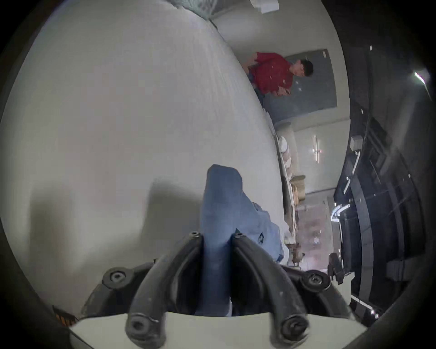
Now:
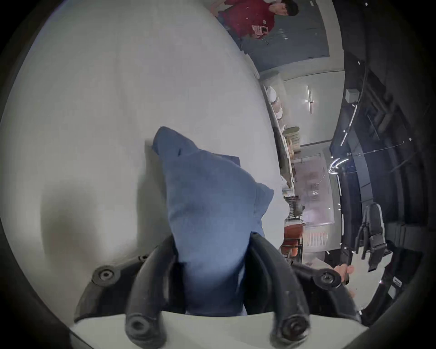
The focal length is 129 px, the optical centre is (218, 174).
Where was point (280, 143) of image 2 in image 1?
[286, 190]
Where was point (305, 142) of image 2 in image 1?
[309, 191]
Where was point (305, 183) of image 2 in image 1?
[307, 230]
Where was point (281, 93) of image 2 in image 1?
[291, 143]
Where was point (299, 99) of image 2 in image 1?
[307, 149]
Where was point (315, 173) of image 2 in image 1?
[318, 221]
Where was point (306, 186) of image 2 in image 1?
[308, 234]
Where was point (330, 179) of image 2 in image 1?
[332, 226]
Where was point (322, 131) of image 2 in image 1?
[327, 179]
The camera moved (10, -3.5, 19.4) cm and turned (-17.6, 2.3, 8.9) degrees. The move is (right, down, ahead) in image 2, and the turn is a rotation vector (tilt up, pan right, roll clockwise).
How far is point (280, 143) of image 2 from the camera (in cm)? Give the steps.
Match in image 1: (286, 190)
Lens distortion: too large to triangulate
Depth ≈ 172.2 cm
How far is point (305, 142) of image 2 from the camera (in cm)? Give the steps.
Match in image 1: (309, 191)
Lens distortion: too large to triangulate
Depth ≈ 462.1 cm
